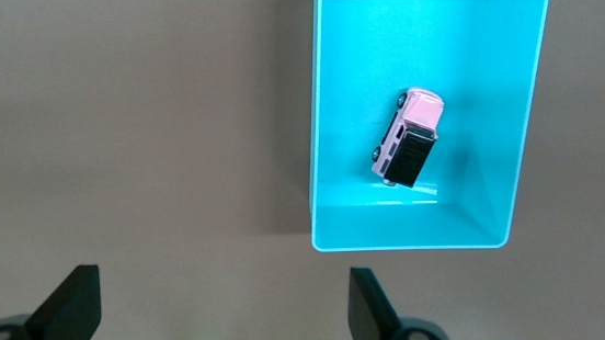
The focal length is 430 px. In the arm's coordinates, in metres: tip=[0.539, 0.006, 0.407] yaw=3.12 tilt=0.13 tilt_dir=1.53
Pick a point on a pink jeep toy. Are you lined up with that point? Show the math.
Pink jeep toy: pixel (409, 139)
Where the gripper would land: (245, 95)
Error right in the picture ≈ 0.191 m
Error up in the picture ≈ -0.044 m
Picture right, in the arm's axes = (cos(yaw), sin(yaw)) = (cos(3.12), sin(3.12)) = (-1.000, 0.022)
Picture up, in the arm's axes = (-sin(yaw), cos(yaw)) = (-0.022, -1.000)
Move = error right * picture right + error up * picture up = 0.191 * (-1.000, 0.022) + (-0.044) * (-0.022, -1.000) = (-0.190, 0.048) m
New position = tip + move = (0.539, 0.006) + (-0.190, 0.048) = (0.349, 0.054) m
Distance to move = sqrt((-0.190)^2 + 0.048^2) = 0.196 m
Lined up (within 0.02 m)? 0.196 >= 0.02, so no
